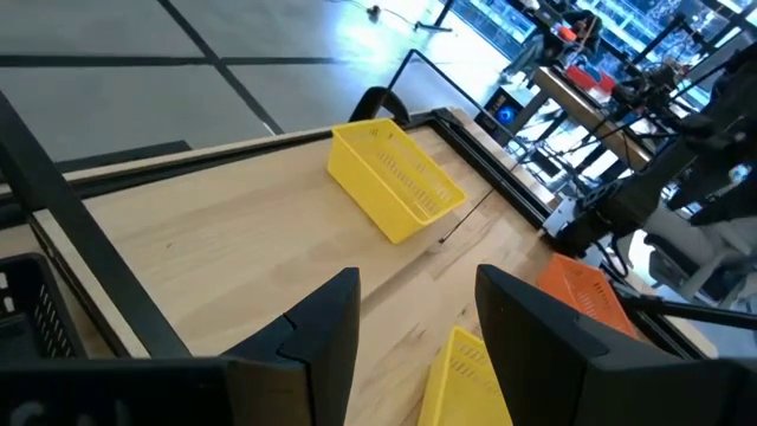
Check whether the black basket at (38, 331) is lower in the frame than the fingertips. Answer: Yes.
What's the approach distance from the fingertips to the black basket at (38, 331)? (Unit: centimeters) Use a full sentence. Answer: Along the gripper's pointing direction, the black basket at (38, 331) lies ahead of the fingertips by 11.8 cm.
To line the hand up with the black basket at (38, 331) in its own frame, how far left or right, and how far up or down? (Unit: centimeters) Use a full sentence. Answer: In the tool frame, pointing the fingers straight at the black basket at (38, 331) calls for a shift of 24.4 cm to the left and 10.6 cm down.
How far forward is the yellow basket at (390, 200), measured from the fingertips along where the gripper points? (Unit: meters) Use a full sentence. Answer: Along where the gripper points, the separation between its tips and the yellow basket at (390, 200) is 0.312 m.
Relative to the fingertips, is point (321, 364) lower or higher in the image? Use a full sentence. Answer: Point (321, 364) is lower in the image.
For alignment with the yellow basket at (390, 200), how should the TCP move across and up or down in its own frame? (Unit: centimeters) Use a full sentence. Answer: In the end effector's frame, pointing the fingers straight at the yellow basket at (390, 200) calls for a shift of 0.2 cm to the left and 7.3 cm down.
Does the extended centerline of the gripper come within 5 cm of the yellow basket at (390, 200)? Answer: No
